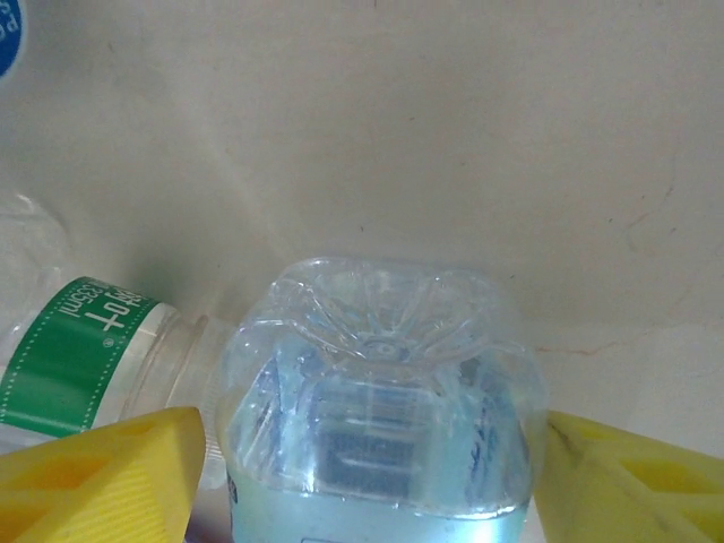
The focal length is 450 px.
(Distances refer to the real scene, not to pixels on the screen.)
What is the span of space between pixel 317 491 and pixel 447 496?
0.071 feet

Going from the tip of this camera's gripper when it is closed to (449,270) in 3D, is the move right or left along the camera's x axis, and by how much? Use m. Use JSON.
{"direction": "right", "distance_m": 0.021}

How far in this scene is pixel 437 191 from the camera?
0.106 meters

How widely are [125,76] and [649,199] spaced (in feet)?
0.415

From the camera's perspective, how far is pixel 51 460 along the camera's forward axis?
0.229 feet

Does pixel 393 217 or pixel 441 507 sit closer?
pixel 441 507

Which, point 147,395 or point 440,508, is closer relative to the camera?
point 440,508

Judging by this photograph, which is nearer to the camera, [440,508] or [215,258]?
[440,508]

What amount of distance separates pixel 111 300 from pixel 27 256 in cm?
4.7

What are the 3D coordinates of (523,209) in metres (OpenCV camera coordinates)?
(0.039, -0.015, 0.105)

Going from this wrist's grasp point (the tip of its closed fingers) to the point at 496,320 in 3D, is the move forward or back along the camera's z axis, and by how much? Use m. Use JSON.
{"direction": "forward", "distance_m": 0.019}

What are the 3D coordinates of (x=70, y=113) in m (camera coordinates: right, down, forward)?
(-0.074, -0.040, 0.112)

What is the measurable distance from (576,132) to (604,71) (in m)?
0.013

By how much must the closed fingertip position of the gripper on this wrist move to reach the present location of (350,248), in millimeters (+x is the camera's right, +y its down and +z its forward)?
(-4, -40, 21)

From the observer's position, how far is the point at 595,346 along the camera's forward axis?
0.376ft

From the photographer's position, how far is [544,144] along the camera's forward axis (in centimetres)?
9.9

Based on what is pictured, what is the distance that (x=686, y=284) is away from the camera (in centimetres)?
10.5

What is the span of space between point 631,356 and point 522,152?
0.201 ft

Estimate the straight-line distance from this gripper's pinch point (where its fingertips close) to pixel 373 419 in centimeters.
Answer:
1.9

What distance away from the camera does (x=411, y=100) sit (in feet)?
0.326

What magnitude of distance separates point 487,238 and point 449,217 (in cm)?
1.0

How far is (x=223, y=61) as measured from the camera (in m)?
0.102

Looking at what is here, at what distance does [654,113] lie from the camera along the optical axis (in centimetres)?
9.3

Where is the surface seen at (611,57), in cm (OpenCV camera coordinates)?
(5.2, -4.4, 9.1)

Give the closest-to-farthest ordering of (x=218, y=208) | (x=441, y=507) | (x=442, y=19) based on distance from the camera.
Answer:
(x=441, y=507) < (x=442, y=19) < (x=218, y=208)

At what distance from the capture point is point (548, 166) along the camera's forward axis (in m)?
0.100

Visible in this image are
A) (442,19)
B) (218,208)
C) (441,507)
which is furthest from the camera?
(218,208)
